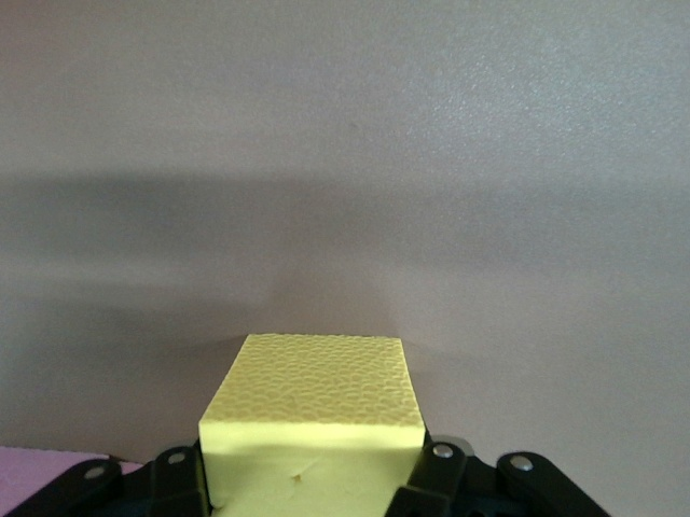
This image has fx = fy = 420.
Operator: How far from the camera would you say the point at x=512, y=17 is? Answer in a sentence.
Robot: Seen from the camera, the point at x=512, y=17 lies at a depth of 13.7 cm.
Operator: How far back from the lens is the point at x=430, y=223? Answer in a sentence.
Robot: Measured from the camera, the point at x=430, y=223 is 15.4 cm away.
Operator: Where along the depth axis is the point at x=571, y=424, counting from the camera? Answer in a sentence.
Robot: As far as I can tell, the point at x=571, y=424 is 17.4 cm from the camera.
Operator: please estimate depth for the point at x=76, y=99
Answer in a sentence.
Robot: The point at x=76, y=99 sits 14.5 cm from the camera.
Operator: Find the distance between the point at x=366, y=46 and the camera. Answer in a sentence.
Robot: The depth at the point at x=366, y=46 is 14.0 cm.
